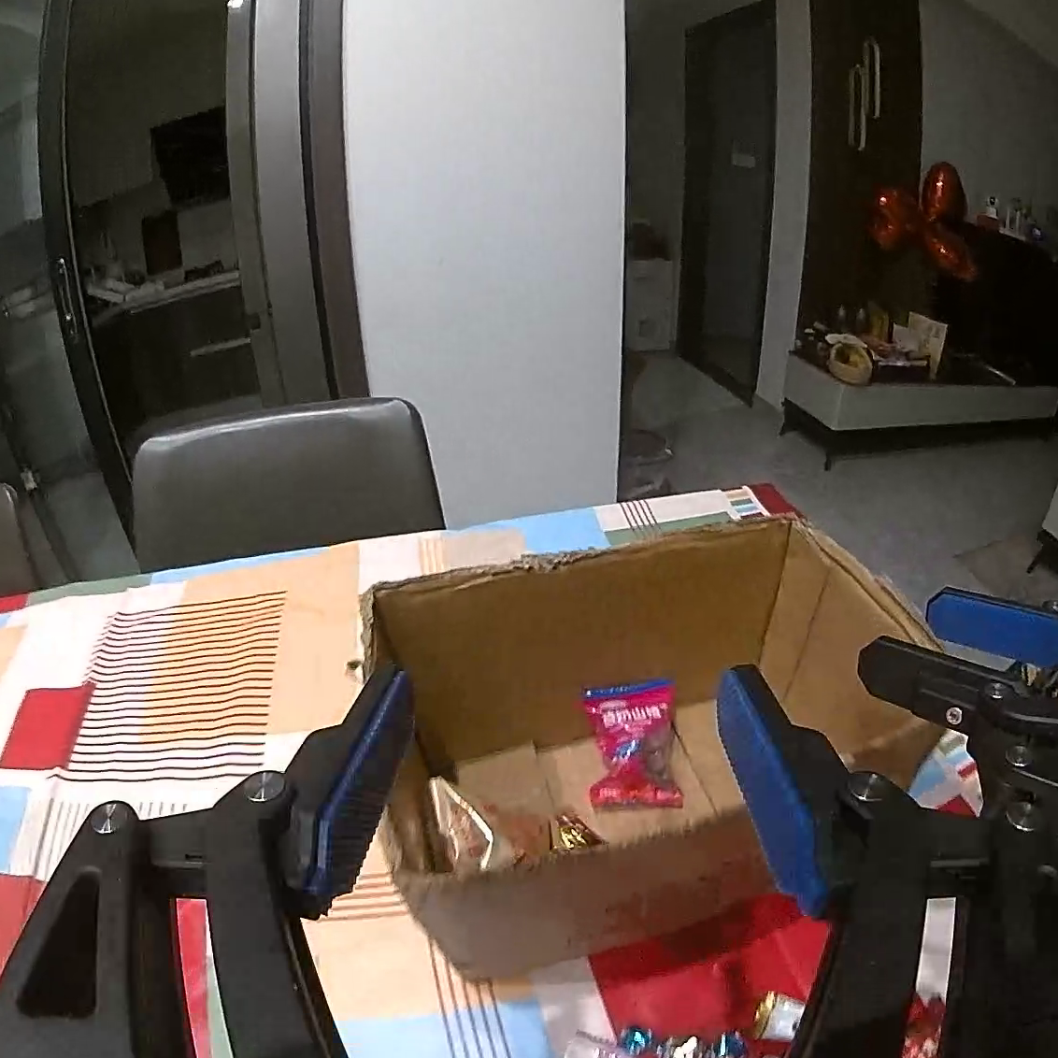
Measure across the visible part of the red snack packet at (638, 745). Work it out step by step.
Actual size: about 4.4 cm
Edge pixels: (597, 748), (671, 743)
Size in pixels = sqrt((671 - 597)^2 + (748 - 743)^2) = 74 px
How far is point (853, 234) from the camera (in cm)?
202.3
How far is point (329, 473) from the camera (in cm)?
58.4
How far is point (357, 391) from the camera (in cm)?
122.9
